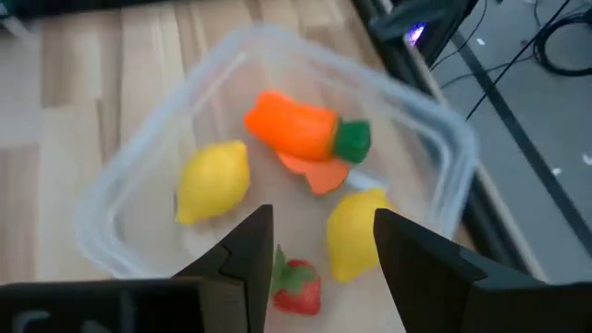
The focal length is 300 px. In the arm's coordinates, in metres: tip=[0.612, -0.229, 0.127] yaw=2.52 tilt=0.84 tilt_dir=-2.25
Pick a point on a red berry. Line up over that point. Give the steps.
Red berry: pixel (298, 284)
Where the gripper would land: (301, 261)
Error right in the image ≈ -0.002 m
Error up in the image ≈ -0.014 m
Image right, in the arm's axes = (cos(yaw), sin(yaw)) = (cos(2.52), sin(2.52)) = (-0.813, 0.582)
Image up, in the arm's axes = (-sin(yaw), cos(yaw)) = (-0.582, -0.813)
Move = error right × image right + error up × image up = -0.002 × (-0.813, 0.582) + (-0.014) × (-0.582, -0.813) = (0.010, 0.010) m
New position = tip + move = (0.612, -0.229) + (0.010, 0.010) = (0.622, -0.219) m
Distance to move = √(0.010² + 0.010²) = 0.014 m
Lined up before moving (within 0.02 m)? 0.014 < 0.02, so yes
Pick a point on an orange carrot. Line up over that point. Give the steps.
Orange carrot: pixel (298, 129)
Where the gripper would land: (301, 261)
Error right in the image ≈ -0.003 m
Error up in the image ≈ 0.085 m
Image right, in the arm's axes = (cos(yaw), sin(yaw)) = (cos(2.52), sin(2.52)) = (-0.813, 0.582)
Image up, in the arm's axes = (-sin(yaw), cos(yaw)) = (-0.582, -0.813)
Move = error right × image right + error up × image up = -0.003 × (-0.813, 0.582) + 0.085 × (-0.582, -0.813) = (-0.047, -0.071) m
New position = tip + move = (0.612, -0.229) + (-0.047, -0.071) = (0.565, -0.300) m
Distance to move = √((-0.047)² + (-0.071)²) = 0.085 m
Lined up before moving (within 0.02 m)? 0.085 ≥ 0.02, so no
